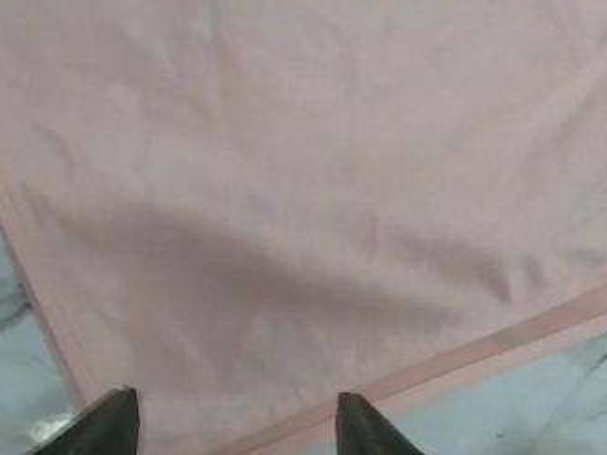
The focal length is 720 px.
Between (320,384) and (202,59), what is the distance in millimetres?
126

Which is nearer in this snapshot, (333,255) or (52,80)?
(52,80)

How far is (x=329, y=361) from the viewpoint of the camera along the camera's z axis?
27.3cm

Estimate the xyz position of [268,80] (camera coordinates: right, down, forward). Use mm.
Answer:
(-13, -51, 262)

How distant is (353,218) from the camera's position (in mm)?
270

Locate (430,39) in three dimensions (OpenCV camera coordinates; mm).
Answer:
(46, -67, 274)

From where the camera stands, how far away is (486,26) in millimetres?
278

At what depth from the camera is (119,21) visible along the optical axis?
0.25 metres

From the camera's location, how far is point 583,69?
11.28 inches

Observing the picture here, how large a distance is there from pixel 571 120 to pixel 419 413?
12.7cm

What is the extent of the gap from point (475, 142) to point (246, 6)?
97mm

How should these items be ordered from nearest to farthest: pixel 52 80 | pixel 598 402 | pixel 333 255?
pixel 52 80 < pixel 333 255 < pixel 598 402

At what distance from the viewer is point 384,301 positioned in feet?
0.90

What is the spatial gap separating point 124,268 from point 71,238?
0.02 meters

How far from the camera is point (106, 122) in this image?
0.824 ft

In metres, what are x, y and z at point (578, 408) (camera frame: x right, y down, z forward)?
(0.113, 0.075, 0.296)

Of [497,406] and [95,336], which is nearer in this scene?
[95,336]

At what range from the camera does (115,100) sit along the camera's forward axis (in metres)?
0.25

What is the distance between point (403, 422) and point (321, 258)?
74 mm

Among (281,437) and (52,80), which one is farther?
(281,437)

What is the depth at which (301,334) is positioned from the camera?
0.27 metres

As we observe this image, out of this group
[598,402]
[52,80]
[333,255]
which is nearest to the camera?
[52,80]

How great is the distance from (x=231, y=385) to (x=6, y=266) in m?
0.09
